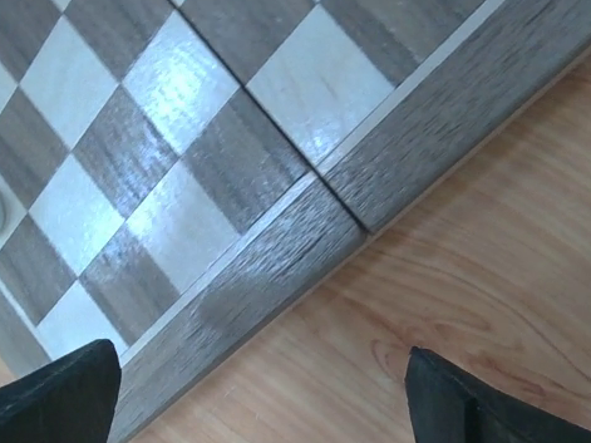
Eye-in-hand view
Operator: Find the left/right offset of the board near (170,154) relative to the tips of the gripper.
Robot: left 1.1 inches
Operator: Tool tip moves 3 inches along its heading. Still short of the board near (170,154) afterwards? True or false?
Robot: false
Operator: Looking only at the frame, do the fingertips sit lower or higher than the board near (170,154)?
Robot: lower
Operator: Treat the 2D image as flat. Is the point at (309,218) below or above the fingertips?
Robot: above
